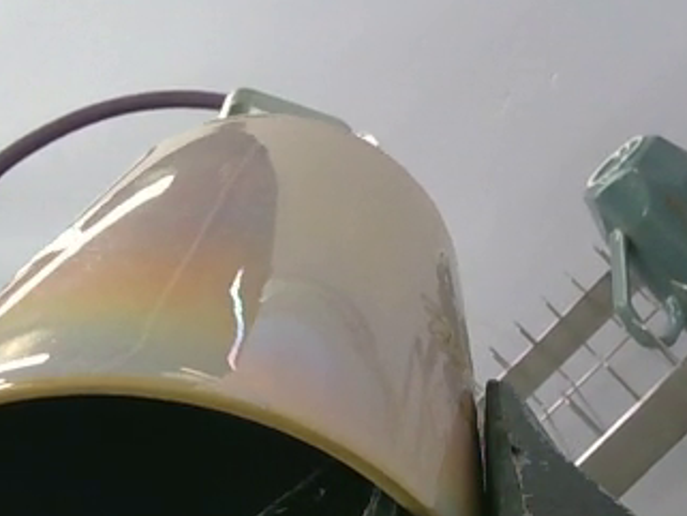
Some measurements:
Would you say the spot at pixel (598,183) lies more than 33 centimeters from where the camera is? Reply YES or NO.
Answer: YES.
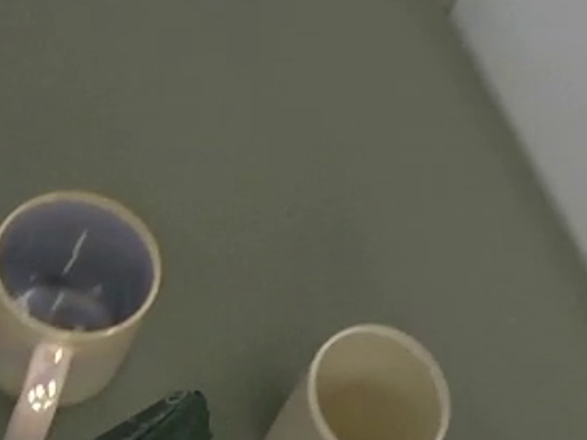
Would you say the spot at pixel (517,103) lies more than 40 centimeters from where the camera is? Reply YES or NO.
Answer: YES.
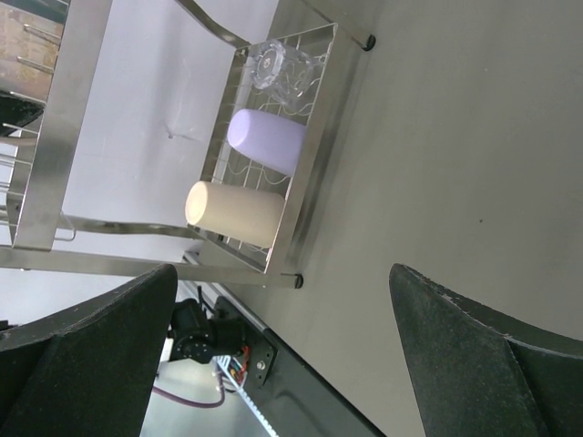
Would you say the spot at pixel (137,262) lies more than 20 centimeters from where the camera is? Reply YES or NO.
Answer: YES.
